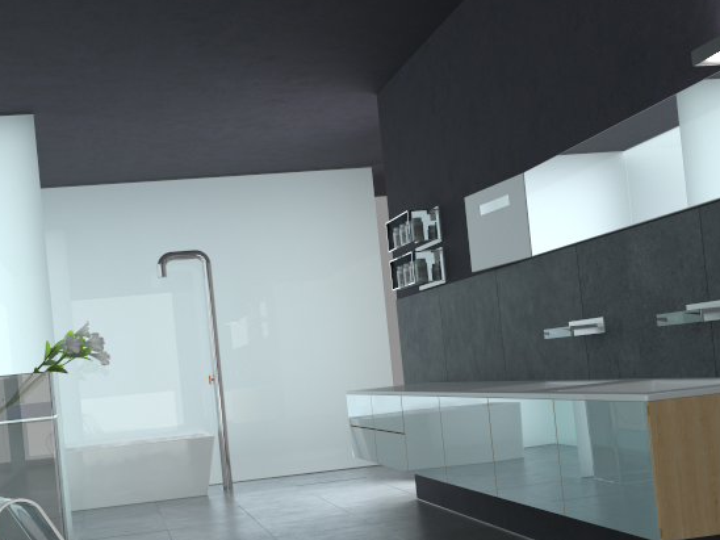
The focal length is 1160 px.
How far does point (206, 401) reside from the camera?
14177 millimetres

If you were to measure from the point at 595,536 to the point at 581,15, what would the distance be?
297cm

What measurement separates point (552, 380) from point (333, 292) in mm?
7650

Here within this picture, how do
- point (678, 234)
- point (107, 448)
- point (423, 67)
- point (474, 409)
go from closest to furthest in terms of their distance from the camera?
point (678, 234), point (474, 409), point (423, 67), point (107, 448)

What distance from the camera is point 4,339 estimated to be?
33.0 feet

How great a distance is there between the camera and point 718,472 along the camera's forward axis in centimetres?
440

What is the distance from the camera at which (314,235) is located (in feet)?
48.1

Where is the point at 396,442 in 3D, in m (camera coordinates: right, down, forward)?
(0.26, 1.22, 8.22)

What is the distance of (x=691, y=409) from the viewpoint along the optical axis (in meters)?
4.40

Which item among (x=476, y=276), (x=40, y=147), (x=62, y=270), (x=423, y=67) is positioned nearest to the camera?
(x=476, y=276)

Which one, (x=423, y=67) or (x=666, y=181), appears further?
(x=423, y=67)

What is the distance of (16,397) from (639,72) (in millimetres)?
5739

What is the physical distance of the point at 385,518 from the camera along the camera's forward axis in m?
9.59

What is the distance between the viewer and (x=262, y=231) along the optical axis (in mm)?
14535

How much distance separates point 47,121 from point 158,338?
13.4 ft

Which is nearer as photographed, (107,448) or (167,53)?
(167,53)

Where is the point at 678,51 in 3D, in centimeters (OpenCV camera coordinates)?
(147, -100, 546)

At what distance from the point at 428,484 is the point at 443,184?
9.14ft

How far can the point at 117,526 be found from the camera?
35.6ft

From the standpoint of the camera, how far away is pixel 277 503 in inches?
449

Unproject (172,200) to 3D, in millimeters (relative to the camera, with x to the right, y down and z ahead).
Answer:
(-2298, -849, 14339)

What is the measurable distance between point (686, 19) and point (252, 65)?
4.79 meters

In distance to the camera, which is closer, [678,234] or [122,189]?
[678,234]
